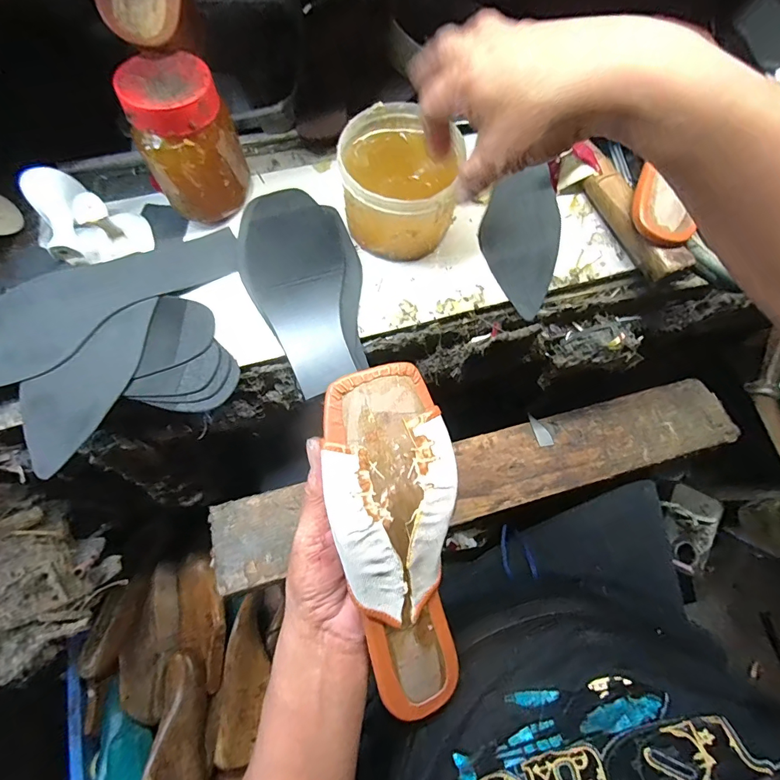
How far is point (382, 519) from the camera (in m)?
0.26
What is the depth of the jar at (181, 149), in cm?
35.6
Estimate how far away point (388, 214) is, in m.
0.34
